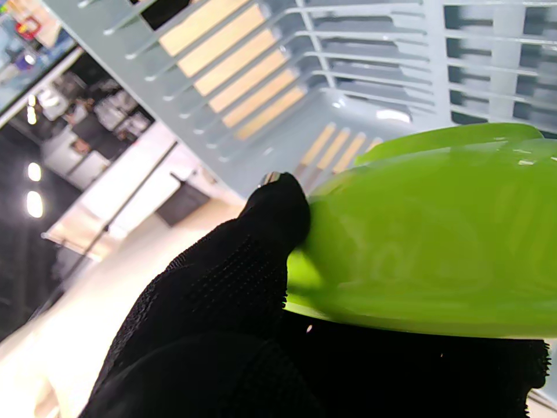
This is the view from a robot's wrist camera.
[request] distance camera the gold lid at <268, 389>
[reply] no gold lid visible
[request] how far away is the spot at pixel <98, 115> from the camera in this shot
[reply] ~121.6 inches
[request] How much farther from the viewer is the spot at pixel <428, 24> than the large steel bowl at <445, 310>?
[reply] not visible
